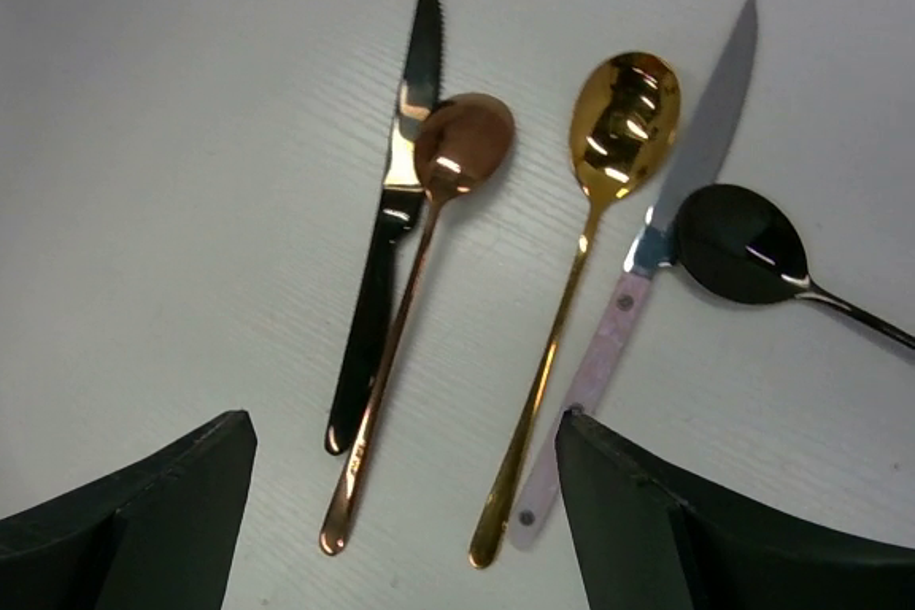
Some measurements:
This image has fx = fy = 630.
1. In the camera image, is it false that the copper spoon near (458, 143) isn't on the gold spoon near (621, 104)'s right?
No.
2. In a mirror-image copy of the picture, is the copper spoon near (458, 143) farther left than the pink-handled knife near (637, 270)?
No.
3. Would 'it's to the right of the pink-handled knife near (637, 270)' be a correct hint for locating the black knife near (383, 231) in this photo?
No.
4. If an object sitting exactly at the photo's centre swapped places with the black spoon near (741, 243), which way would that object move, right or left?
Right.
